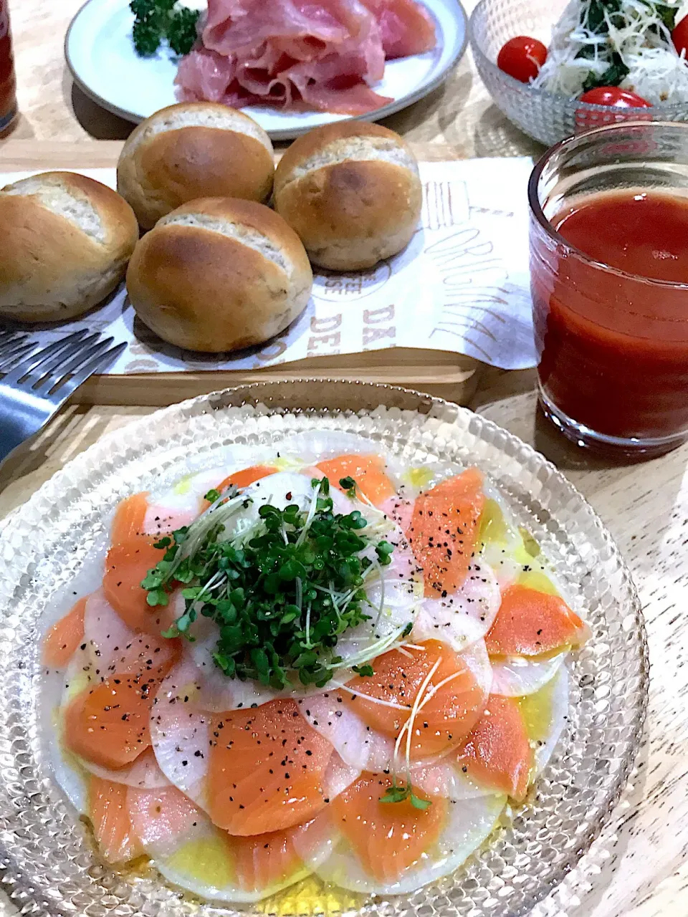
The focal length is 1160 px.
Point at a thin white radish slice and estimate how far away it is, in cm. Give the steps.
Position in the image: (425, 868)
Edge pixels: (313, 867), (493, 828)
Apparent size = √((493 - 313)² + (867 - 828)²) = 184 px
True size ≈ 4.7 cm
Depth = focal length × true size / apparent size = 1160 × 4.7 / 184 = 29.6 cm
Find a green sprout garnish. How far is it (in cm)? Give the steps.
Position in the image: (271, 584)
Edge pixels: (147, 575), (365, 592)
Apparent size = √((365 - 147)² + (592 - 575)²) = 219 px
True size ≈ 6.0 cm
Depth = focal length × true size / apparent size = 1160 × 6.0 / 219 = 31.8 cm
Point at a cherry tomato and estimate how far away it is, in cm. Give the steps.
Position in the image: (613, 98)
Edge pixels: (583, 94), (651, 105)
Apparent size = √((651 - 583)² + (105 - 94)²) = 69 px
True size ≈ 3.1 cm
Depth = focal length × true size / apparent size = 1160 × 3.1 / 69 = 52.1 cm
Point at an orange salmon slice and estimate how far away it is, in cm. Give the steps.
Position in the image: (405, 691)
Edge pixels: (344, 688), (484, 708)
Apparent size = √((484 - 344)² + (708 - 688)²) = 141 px
True size ≈ 3.8 cm
Depth = focal length × true size / apparent size = 1160 × 3.8 / 141 = 31.3 cm
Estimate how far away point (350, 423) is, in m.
0.394
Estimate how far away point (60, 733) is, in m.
0.316
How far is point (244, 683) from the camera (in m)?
0.311
